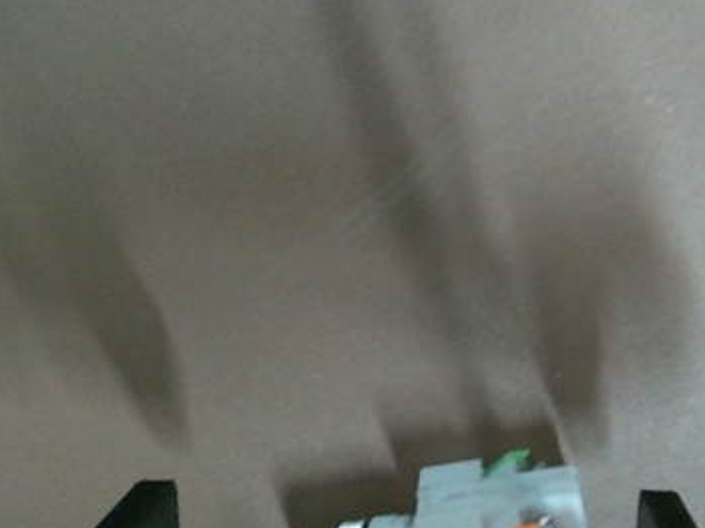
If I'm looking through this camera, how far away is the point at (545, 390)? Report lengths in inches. 6.5 in.
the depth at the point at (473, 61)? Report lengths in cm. 14.8 cm from the camera.
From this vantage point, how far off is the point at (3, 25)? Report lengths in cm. About 16.2 cm.
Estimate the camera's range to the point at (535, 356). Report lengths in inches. It's 6.4 in away.
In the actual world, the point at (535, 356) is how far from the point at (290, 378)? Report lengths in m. Around 0.053 m.
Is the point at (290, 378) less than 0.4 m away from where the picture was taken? Yes
